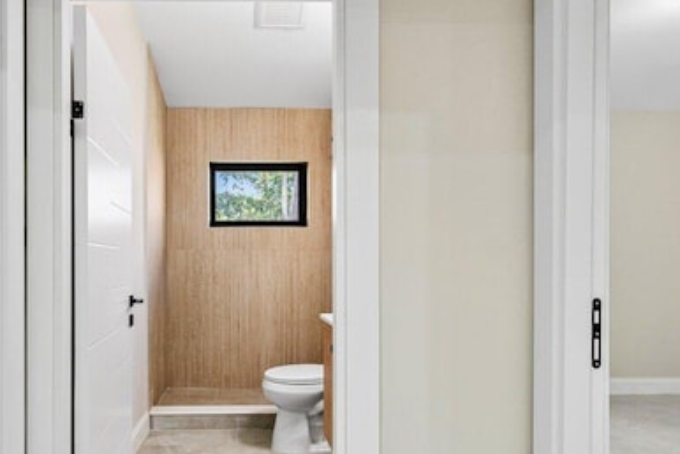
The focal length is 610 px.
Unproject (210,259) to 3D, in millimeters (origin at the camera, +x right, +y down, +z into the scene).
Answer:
(-1057, 267, 4856)

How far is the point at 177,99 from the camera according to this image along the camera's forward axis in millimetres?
4723

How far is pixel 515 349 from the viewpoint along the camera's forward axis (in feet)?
6.14

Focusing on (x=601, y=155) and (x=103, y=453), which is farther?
(x=103, y=453)

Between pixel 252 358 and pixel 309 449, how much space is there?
1.48 meters

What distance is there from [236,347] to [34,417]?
3.22 metres

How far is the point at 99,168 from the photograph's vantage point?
210cm

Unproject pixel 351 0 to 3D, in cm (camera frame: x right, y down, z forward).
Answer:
(3, -65, 181)

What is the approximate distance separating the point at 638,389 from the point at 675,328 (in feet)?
1.72

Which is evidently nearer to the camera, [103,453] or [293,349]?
[103,453]

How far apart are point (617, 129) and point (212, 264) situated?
3.22 metres

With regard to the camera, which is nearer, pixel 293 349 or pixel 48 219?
pixel 48 219

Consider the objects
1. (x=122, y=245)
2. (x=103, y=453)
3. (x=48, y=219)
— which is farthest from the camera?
(x=122, y=245)

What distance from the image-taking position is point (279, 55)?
13.9 feet

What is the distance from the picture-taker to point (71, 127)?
182cm

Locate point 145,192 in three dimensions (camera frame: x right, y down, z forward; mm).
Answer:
(-1226, -214, 3736)

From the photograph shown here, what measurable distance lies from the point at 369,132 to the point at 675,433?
320cm

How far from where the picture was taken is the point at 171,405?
13.5ft

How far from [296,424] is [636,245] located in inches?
112

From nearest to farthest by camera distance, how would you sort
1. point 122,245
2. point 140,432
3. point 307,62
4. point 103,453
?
1. point 103,453
2. point 122,245
3. point 140,432
4. point 307,62

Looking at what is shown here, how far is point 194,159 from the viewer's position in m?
4.87

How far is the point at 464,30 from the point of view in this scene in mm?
1886

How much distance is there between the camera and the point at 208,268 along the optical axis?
4847mm
